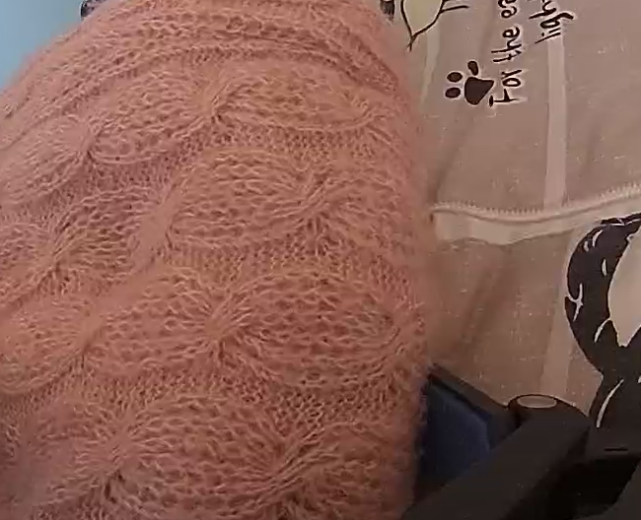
When the spot at pixel (511, 67) and the spot at pixel (320, 324) are compared by camera distance, the farther is the spot at pixel (511, 67).
Between the spot at pixel (561, 18) and the spot at pixel (637, 176), the lens is nearest to the spot at pixel (637, 176).
Of the two, the spot at pixel (631, 21) and the spot at pixel (545, 411), the farther is the spot at pixel (631, 21).
The spot at pixel (447, 207) sits 20 cm from the camera.
The direct distance between the spot at pixel (561, 18) and the spot at pixel (637, 176) works out to 8 cm.
